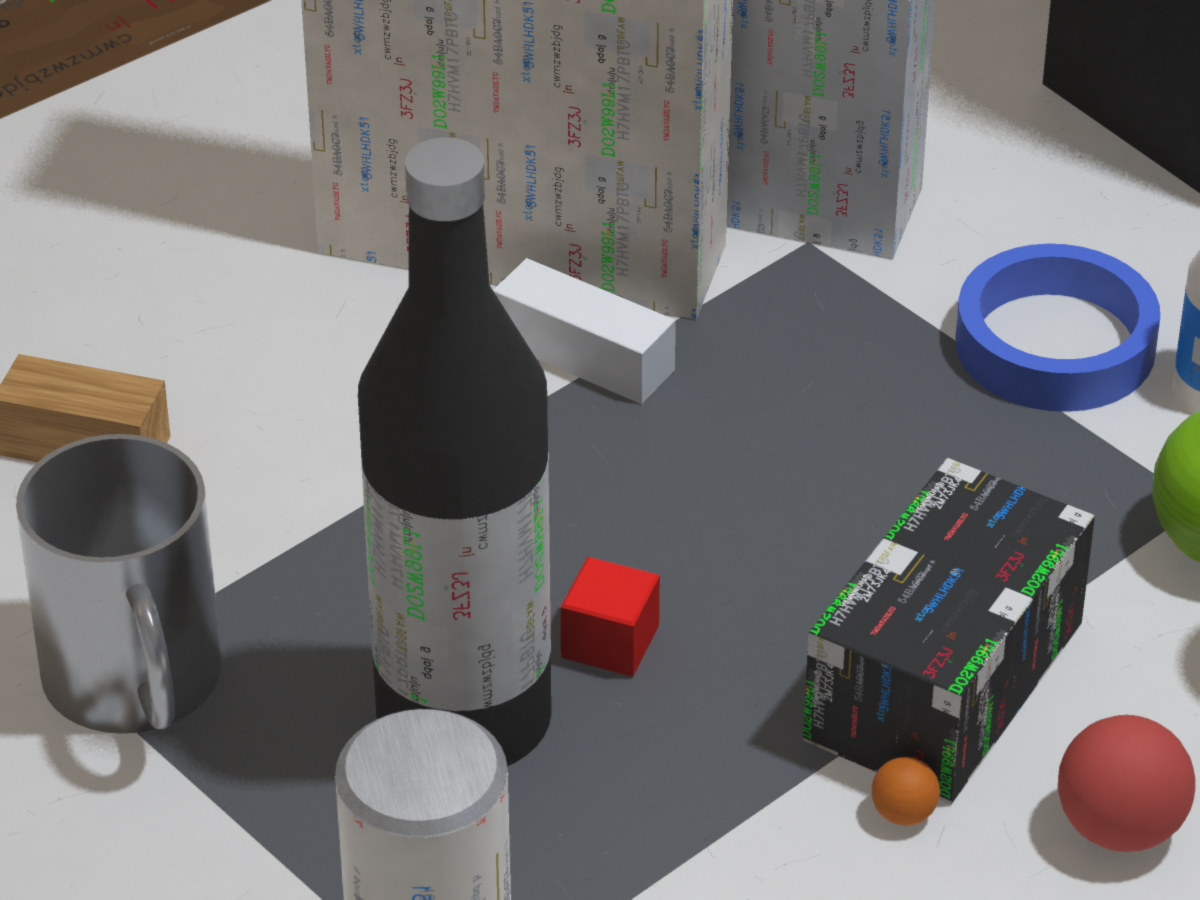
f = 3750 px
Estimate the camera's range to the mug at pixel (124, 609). The image puts the mug at pixel (124, 609) at a depth of 1.57 m.
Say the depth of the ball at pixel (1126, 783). Measured from the camera, the ball at pixel (1126, 783) is 1.53 m away.
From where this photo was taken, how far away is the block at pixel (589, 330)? The camera is separated from the block at pixel (589, 330) by 1.76 m.
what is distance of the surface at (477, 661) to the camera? The camera is separated from the surface at (477, 661) by 1.55 m.
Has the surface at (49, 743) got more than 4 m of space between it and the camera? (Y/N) N
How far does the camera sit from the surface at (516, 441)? The image puts the surface at (516, 441) at a depth of 1.48 m.
